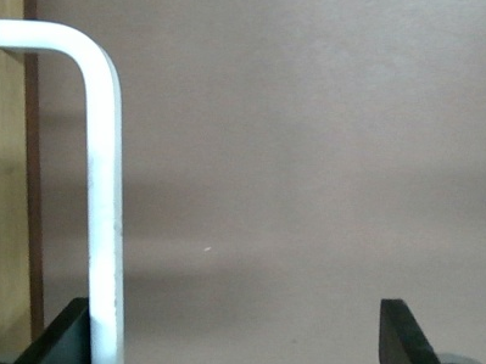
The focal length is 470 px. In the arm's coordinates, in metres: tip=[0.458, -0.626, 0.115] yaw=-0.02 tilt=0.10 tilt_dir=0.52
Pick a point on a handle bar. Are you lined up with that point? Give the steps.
Handle bar: at (104, 224)
Going straight down, the gripper lands at: (237, 249)
Offset right in the image ≈ -0.037 m
Offset up in the image ≈ 0.045 m
Image right, in the arm's axes = (cos(yaw), sin(yaw)) = (cos(-0.02), sin(-0.02)) = (1.000, -0.020)
Image up, in the arm's axes = (-sin(yaw), cos(yaw)) = (0.020, 1.000)
Move = offset right × image right + offset up × image up = -0.037 × (1.000, -0.020) + 0.045 × (0.020, 1.000) = (-0.036, 0.046) m
Goal = tip + move = (0.458, -0.626) + (-0.036, 0.046) = (0.422, -0.580) m
Length of the move = √((-0.036)² + 0.046²) = 0.058 m
Lined up (within 0.02 m)? 0.058 ≥ 0.02, so no
